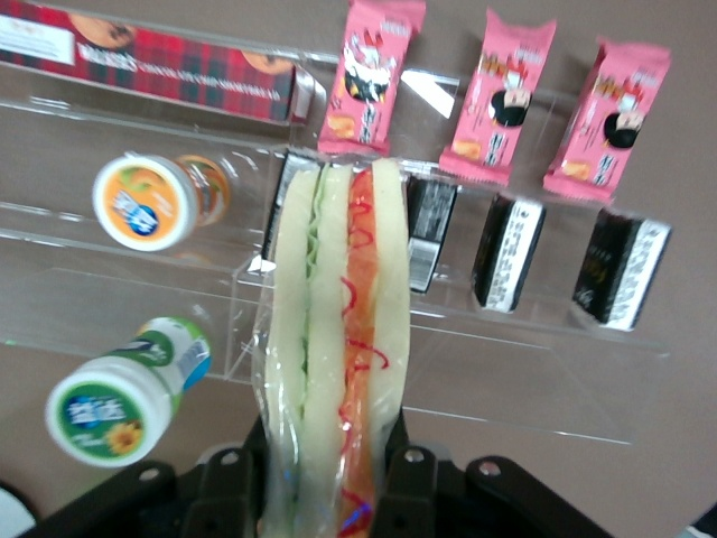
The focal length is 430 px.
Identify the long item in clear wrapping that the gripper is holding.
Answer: A sandwich
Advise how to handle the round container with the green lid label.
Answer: Grip it firmly around its rounded sides so that it doesn't roll away.
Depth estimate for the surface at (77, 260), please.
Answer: The surface at (77, 260) has a depth from the camera of 43.7 cm.
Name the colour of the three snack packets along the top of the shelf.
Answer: Pink
